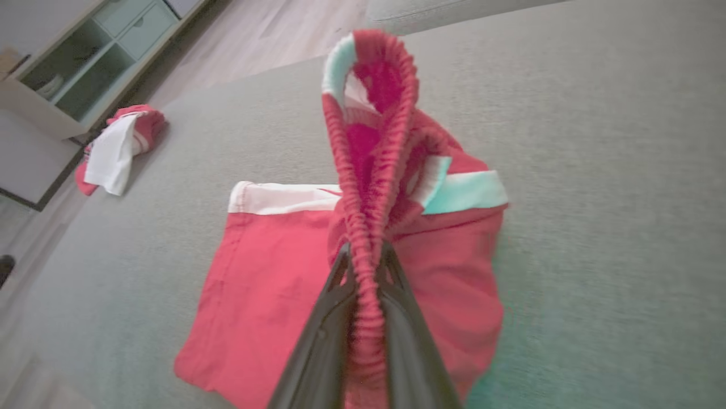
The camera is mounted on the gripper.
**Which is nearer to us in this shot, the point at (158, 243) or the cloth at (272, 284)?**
the cloth at (272, 284)

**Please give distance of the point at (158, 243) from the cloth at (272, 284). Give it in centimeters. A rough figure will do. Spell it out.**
eighteen centimetres

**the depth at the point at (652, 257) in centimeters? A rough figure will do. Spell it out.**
fourteen centimetres

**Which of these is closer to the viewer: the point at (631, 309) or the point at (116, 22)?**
the point at (631, 309)

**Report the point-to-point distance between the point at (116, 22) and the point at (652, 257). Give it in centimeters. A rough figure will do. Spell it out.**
two hundred forty-nine centimetres

